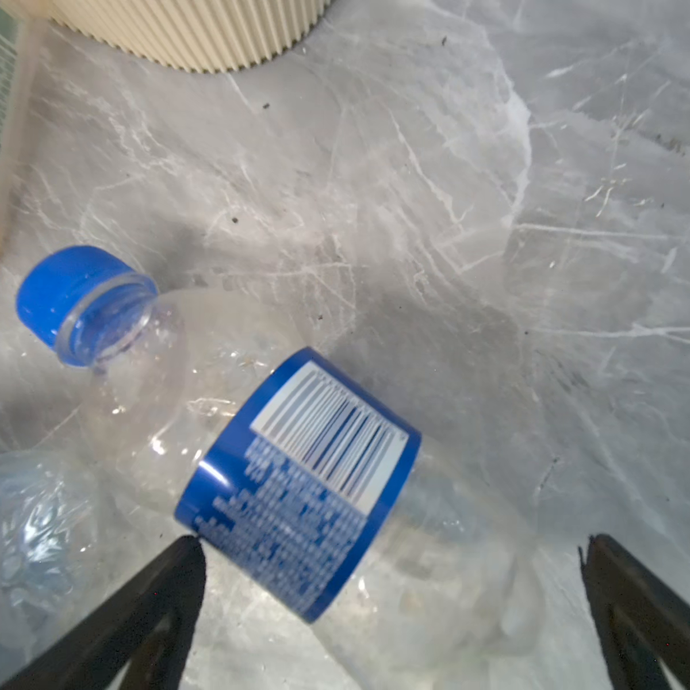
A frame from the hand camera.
Does sliding the barcoded label at x=255, y=511 across to the cream slatted bin at x=190, y=34 bring it closer to the camera or take it farther from the camera? farther
Should the barcoded label at x=255, y=511 go left or right, in this view, to end up in line with the gripper? right
With respect to the picture, does the cream slatted bin at x=190, y=34 head down or up to reach the barcoded label at x=255, y=511? down
To align with the stationary gripper, must the cream slatted bin at x=190, y=34 move right? yes
